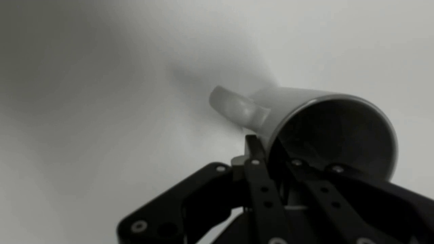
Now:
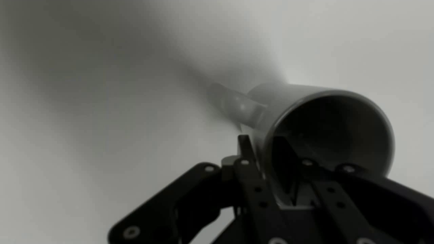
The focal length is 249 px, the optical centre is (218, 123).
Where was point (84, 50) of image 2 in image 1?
[61, 103]
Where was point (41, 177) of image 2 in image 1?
[2, 226]
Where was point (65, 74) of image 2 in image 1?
[39, 124]
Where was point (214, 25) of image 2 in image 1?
[188, 85]
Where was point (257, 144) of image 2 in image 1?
moved
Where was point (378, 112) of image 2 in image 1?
moved
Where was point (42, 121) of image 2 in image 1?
[9, 170]
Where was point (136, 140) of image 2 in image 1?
[107, 187]
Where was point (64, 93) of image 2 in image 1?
[36, 143]
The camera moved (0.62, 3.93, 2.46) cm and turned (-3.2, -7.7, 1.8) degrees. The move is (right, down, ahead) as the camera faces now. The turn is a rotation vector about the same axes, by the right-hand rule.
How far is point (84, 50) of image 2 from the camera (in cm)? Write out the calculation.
In image 1: (61, 103)
Lens distortion: small
Without the rotation = (61, 103) rotated by (3.2, 7.7, -1.8) degrees = (103, 95)
Disparity in y = 95 - 50 = 45 px
Pixels from centre = 95 - 123 = -28 px
Depth = (focal length * move down - pixels from centre * move ahead) / disparity = (249 * 3.93 - (-28) * 2.46) / 45 = (978.57 - (-68.88)) / 45 = 1047.45 / 45 = 23.3 cm
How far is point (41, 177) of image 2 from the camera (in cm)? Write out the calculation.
In image 1: (2, 226)
Lens distortion: small
Without the rotation = (2, 226) rotated by (3.2, 7.7, -1.8) degrees = (61, 207)
Disparity in y = 207 - 177 = 30 px
Pixels from centre = 207 - 123 = 84 px
Depth = (focal length * move down - pixels from centre * move ahead) / disparity = (249 * 3.93 - 84 * 2.46) / 30 = (978.57 - 206.64) / 30 = 771.93 / 30 = 25.7 cm
